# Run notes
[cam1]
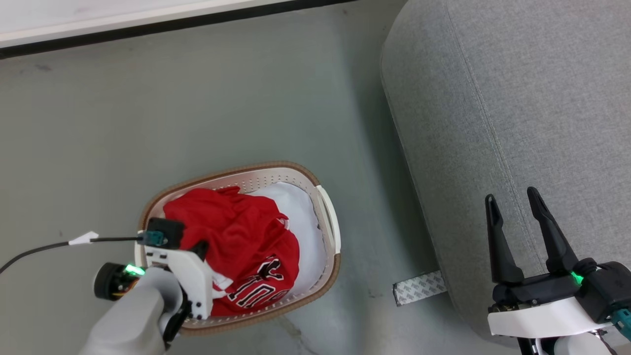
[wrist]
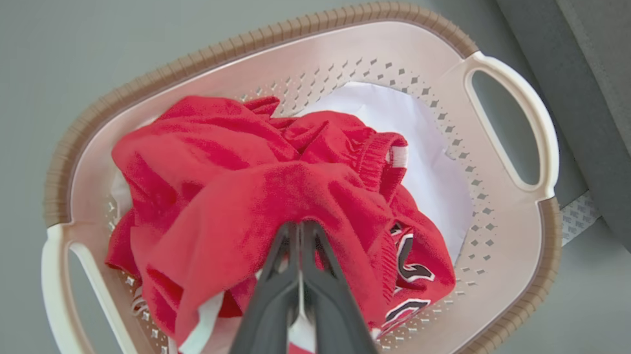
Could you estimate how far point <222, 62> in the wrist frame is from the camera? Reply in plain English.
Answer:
Looking through the camera, point <222, 62> in the wrist frame is about 19.9 centimetres away.
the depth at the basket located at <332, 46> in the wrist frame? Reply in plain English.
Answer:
The estimated depth of the basket located at <332, 46> in the wrist frame from the camera is 24.1 centimetres.
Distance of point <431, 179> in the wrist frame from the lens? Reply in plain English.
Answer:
From the lens, point <431, 179> in the wrist frame is about 30.2 centimetres away.
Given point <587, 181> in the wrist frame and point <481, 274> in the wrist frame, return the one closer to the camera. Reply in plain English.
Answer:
Point <587, 181> in the wrist frame and point <481, 274> in the wrist frame differ in depth, and the closer of them is point <481, 274> in the wrist frame.
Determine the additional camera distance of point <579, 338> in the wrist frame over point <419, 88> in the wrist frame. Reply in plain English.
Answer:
The difference in camera distance, point <579, 338> in the wrist frame minus point <419, 88> in the wrist frame, is 10.6 centimetres.
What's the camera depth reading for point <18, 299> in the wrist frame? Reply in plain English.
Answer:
The camera is separated from point <18, 299> in the wrist frame by 25.3 centimetres.
